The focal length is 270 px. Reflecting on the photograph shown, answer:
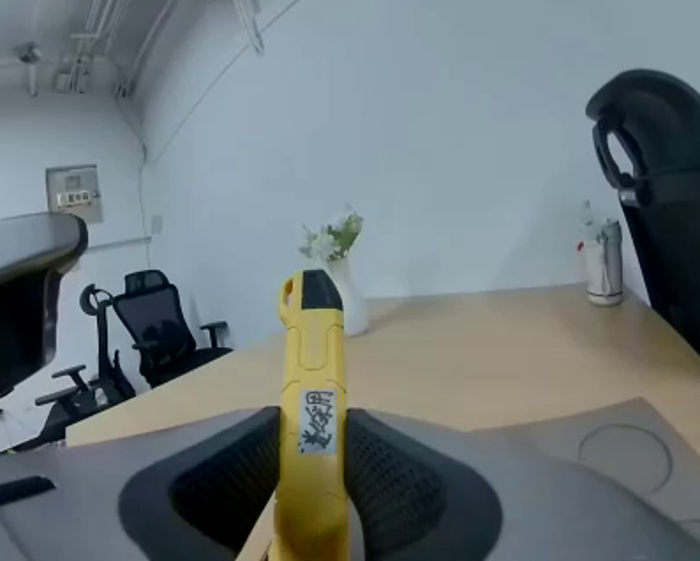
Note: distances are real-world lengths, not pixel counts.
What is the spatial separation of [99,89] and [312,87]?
100.04 inches

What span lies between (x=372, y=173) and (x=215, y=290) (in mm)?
1397

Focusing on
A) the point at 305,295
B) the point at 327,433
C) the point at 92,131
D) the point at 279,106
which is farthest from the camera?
the point at 92,131

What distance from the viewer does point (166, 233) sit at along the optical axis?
2.009 m

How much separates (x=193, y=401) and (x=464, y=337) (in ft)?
1.900

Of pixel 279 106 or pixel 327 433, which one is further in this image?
pixel 279 106

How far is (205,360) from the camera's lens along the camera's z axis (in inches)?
60.75

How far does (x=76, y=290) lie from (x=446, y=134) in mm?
2759

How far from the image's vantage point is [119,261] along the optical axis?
1.855 meters

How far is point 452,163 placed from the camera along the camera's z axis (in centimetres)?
77.5

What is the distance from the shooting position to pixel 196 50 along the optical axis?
4.133 ft

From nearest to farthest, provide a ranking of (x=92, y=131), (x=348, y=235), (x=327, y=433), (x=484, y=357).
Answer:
1. (x=327, y=433)
2. (x=484, y=357)
3. (x=348, y=235)
4. (x=92, y=131)

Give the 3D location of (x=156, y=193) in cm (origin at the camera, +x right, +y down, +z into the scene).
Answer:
(-177.0, -82.0, 199.1)

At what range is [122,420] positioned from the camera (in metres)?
0.384

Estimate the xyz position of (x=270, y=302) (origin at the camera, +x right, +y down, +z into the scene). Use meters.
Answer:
(-0.440, 0.123, 1.420)

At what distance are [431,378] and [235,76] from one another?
164.8cm

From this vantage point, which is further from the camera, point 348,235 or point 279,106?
point 279,106

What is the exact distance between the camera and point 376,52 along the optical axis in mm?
782

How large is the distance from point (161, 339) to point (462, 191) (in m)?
2.003

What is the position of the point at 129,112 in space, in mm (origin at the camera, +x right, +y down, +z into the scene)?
(-2146, -1713, 1831)

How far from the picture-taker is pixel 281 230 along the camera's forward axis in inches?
48.84

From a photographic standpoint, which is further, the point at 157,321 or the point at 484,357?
the point at 157,321

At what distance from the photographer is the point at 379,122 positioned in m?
0.857
